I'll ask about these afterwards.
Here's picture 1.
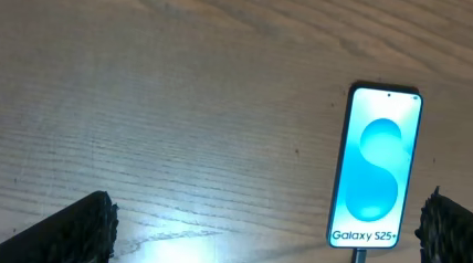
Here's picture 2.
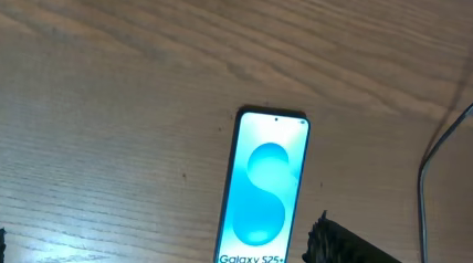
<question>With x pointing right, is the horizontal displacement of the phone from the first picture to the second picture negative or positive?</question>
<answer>negative</answer>
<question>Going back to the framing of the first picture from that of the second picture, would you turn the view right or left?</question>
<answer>left</answer>
